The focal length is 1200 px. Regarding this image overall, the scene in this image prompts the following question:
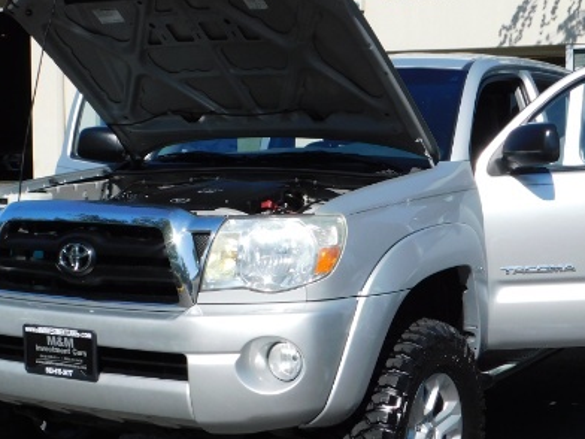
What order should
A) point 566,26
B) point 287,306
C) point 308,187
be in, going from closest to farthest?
point 287,306 < point 308,187 < point 566,26

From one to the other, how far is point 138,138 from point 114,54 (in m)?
0.59

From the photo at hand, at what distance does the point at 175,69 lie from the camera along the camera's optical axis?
5.32m

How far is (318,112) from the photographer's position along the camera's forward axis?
5201 mm

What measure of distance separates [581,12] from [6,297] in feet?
50.6

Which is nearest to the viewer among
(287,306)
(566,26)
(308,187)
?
(287,306)

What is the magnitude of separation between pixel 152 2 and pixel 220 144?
134cm

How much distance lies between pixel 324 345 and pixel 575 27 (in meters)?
15.5

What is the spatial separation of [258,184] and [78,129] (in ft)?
9.04

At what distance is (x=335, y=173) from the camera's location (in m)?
4.94

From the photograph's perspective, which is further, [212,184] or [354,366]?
[212,184]

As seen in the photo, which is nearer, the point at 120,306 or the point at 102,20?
the point at 120,306

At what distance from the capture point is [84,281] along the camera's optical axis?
13.9 feet

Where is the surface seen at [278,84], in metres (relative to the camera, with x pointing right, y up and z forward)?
(-0.06, 0.58, 5.15)

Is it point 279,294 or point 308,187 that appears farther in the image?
point 308,187

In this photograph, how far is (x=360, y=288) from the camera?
4109 millimetres

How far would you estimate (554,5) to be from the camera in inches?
732

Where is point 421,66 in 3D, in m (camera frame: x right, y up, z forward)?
(0.63, 0.74, 5.81)

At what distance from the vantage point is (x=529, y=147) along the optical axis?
4.96 meters

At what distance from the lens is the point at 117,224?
13.8 feet

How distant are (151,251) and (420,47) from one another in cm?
1623

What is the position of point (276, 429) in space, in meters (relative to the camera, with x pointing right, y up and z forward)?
(-0.05, -0.70, 4.02)

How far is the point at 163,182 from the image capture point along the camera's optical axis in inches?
209
